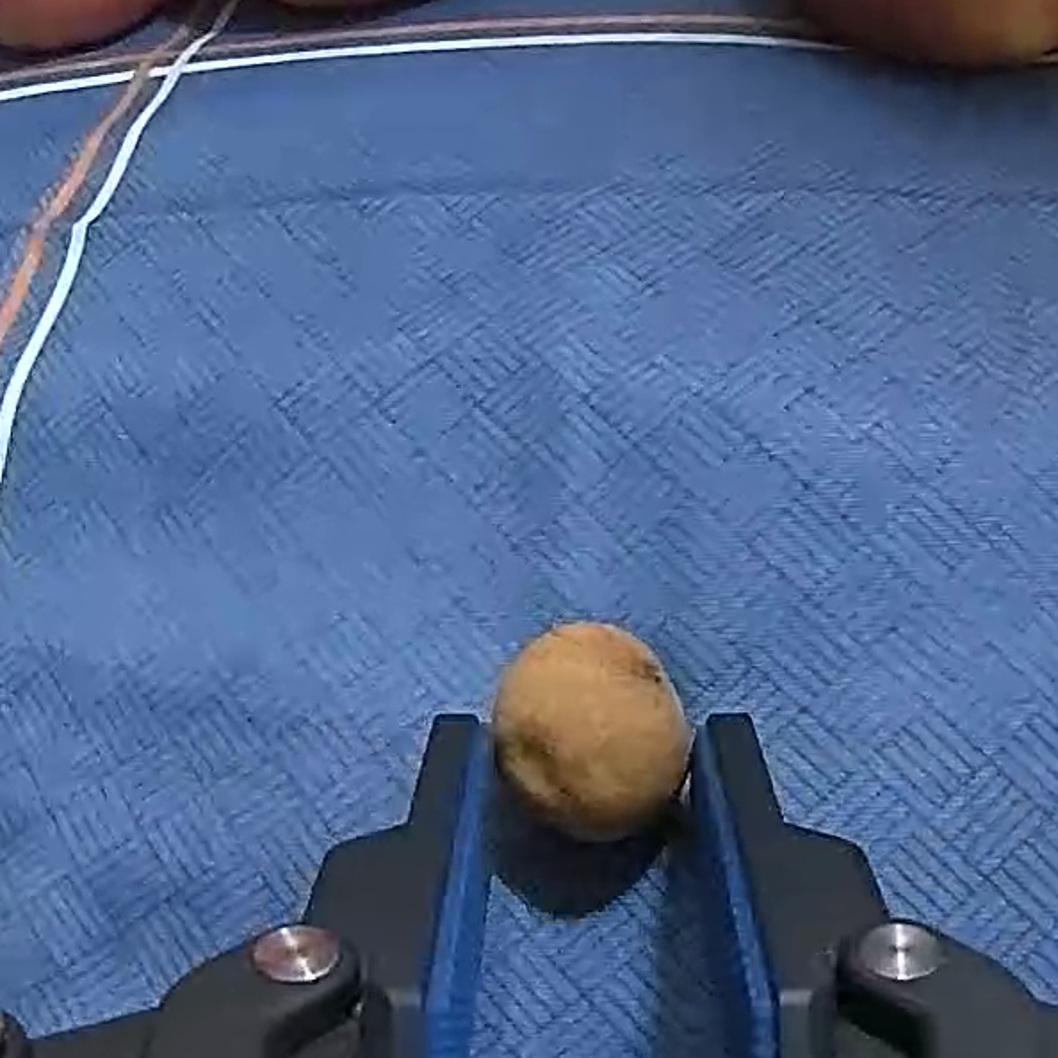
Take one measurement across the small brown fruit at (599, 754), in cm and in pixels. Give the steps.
True size: about 2.6 cm
Endpoints: (539, 635), (639, 834)
Apparent size = sqrt((639 - 539)^2 + (834 - 635)^2) = 223 px
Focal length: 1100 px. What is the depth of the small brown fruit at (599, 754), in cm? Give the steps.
Distance from the camera = focal length * true size / apparent size = 1100 * 2.6 / 223 = 12.8 cm
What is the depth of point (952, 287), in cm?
16.5
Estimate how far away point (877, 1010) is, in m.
0.073
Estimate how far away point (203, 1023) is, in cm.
7.0
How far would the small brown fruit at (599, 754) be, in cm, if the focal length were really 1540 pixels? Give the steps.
Distance from the camera = focal length * true size / apparent size = 1540 * 2.6 / 223 = 18.0 cm
